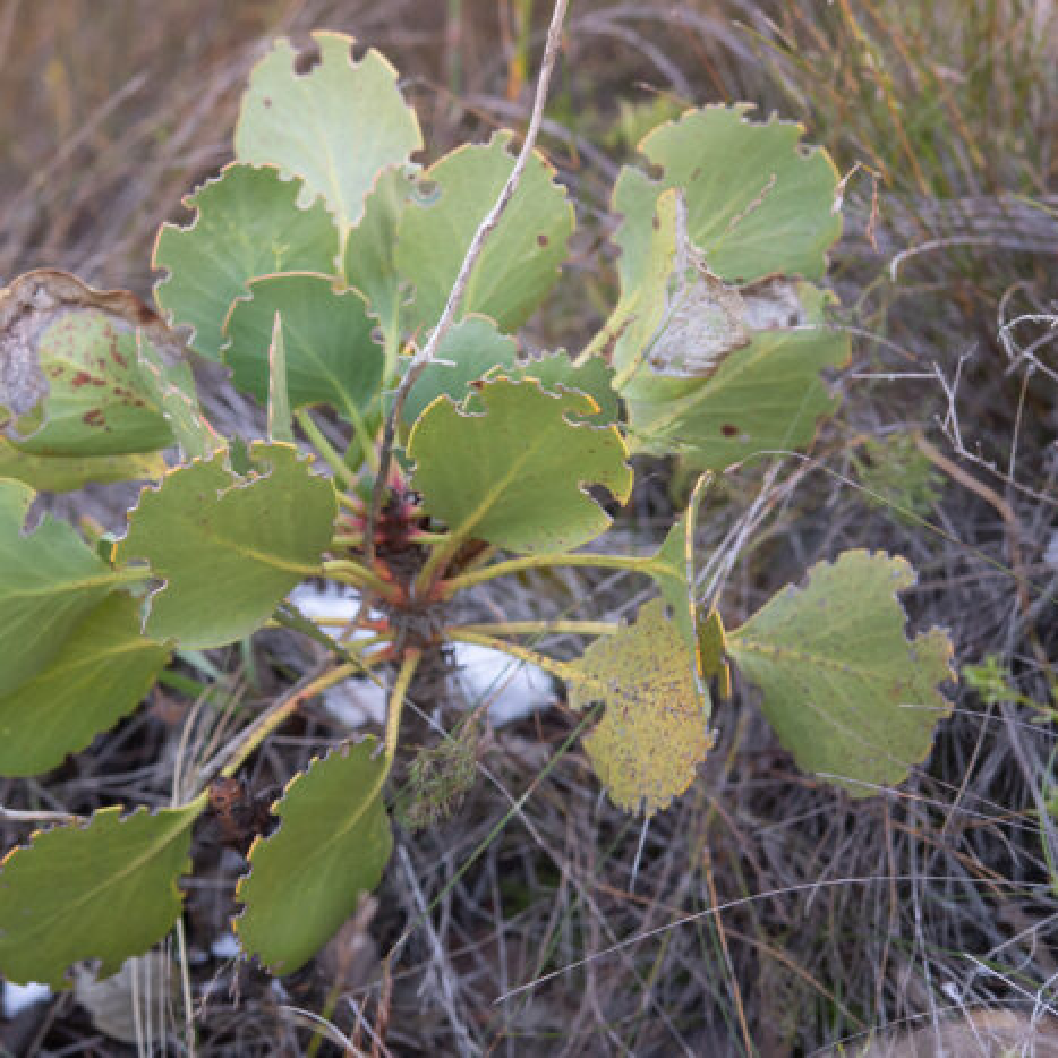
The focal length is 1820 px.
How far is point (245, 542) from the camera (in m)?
0.554
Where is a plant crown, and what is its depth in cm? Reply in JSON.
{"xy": [442, 524], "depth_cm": 61.7}
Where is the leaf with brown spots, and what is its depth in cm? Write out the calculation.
Location: (644, 710)
Edge pixels: (644, 606), (649, 814)
Apparent size = √((649 − 644)² + (814 − 606)²) = 208 px
Real size ≈ 6.4 cm
Distance = focal length × real size ÷ apparent size = 1820 × 6.4 ÷ 208 = 56.0 cm
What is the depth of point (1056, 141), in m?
0.757
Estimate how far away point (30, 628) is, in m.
0.586
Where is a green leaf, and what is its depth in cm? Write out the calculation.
Location: (848, 671)
Edge pixels: (812, 569), (886, 785)
Apparent size = √((886 − 812)² + (785 − 569)²) = 228 px
Real size ≈ 7.4 cm
Distance = focal length × real size ÷ apparent size = 1820 × 7.4 ÷ 228 = 59.1 cm
